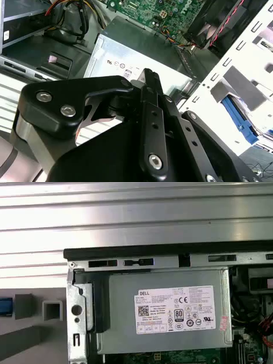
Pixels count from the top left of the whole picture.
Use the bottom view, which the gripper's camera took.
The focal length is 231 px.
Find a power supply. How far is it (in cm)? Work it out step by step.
Location: (164, 310)
Opposite edges: (109, 313), (229, 307)
Size in the image = sqrt((229 - 109)^2 + (313 - 307)^2) = 120 px
True size ≈ 11.6 cm
Distance = focal length * true size / size in the image = 231 * 11.6 / 120 = 22.3 cm
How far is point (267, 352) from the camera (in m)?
0.354
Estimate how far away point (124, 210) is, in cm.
38.5
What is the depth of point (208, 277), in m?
0.224
